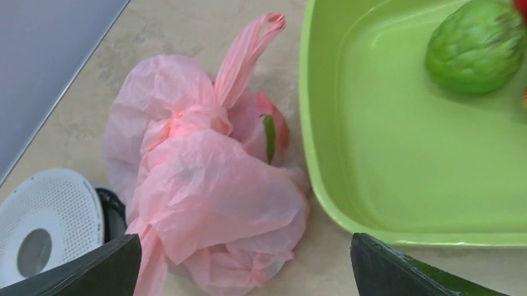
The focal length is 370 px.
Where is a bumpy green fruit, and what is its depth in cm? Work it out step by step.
Pixel: (478, 44)
Edges: (450, 14), (505, 83)
Apparent size = sqrt((505 - 450)^2 + (83 - 14)^2) = 88 px
Actual size: about 7.0 cm
Distance from the camera = focal length * actual size / apparent size = 370 * 7.0 / 88 = 29.4 cm
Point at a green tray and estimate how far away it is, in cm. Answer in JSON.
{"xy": [390, 141], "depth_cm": 34.4}
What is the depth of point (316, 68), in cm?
33.3
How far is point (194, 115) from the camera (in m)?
0.273
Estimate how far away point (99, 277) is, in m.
0.107
